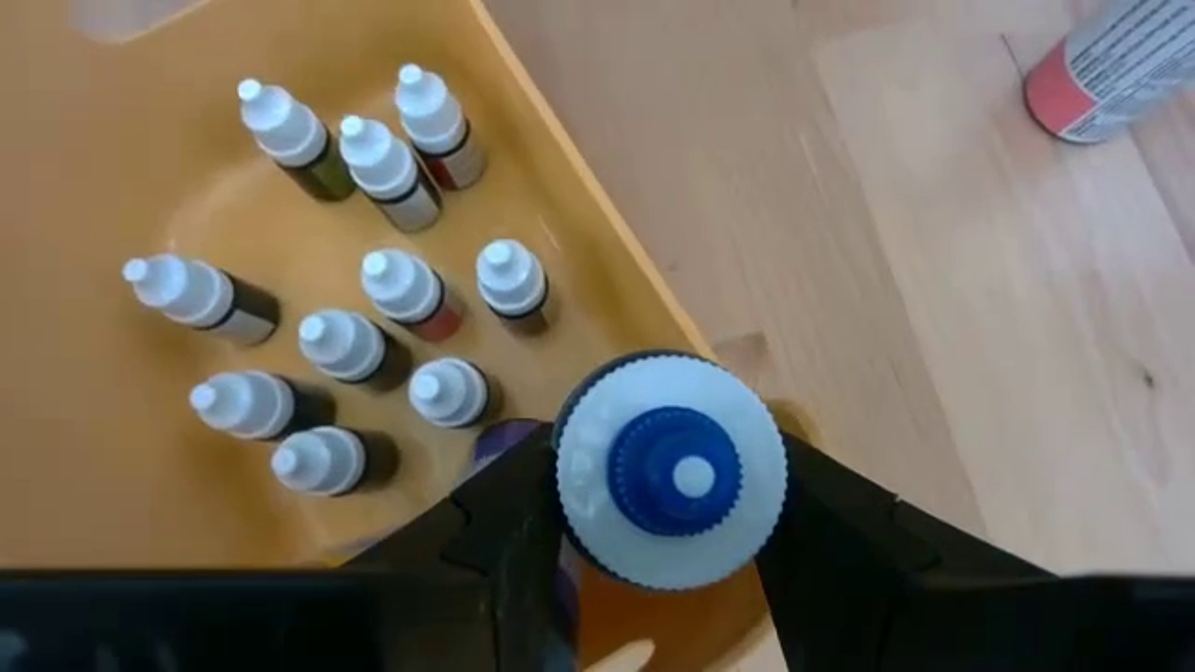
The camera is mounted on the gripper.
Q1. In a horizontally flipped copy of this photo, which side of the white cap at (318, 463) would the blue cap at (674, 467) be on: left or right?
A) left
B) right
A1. A) left

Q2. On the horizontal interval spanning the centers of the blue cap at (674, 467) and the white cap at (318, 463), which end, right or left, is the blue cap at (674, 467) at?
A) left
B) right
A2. B) right

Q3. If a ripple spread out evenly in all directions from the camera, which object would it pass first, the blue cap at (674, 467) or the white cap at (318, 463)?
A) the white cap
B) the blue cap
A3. B) the blue cap

